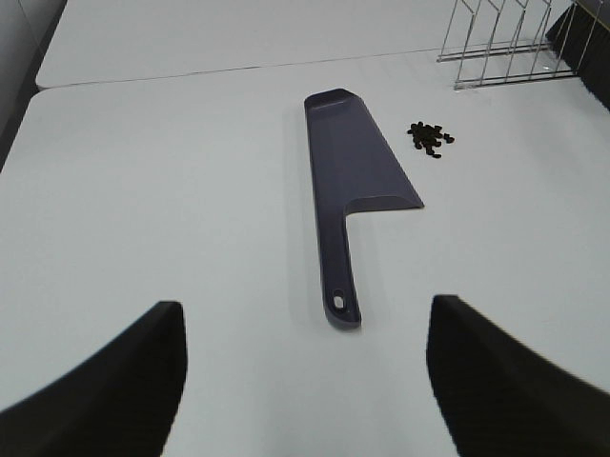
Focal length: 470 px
Find the depth of the brush @ (591, 58). A rough figure will do.
Answer: 57 cm
Tell me which of point (570, 160) and point (366, 363) sits nearer to the lens.
Answer: point (366, 363)
Tell me the distance from the camera to point (89, 224). A rough figure will do.
Answer: 46 cm
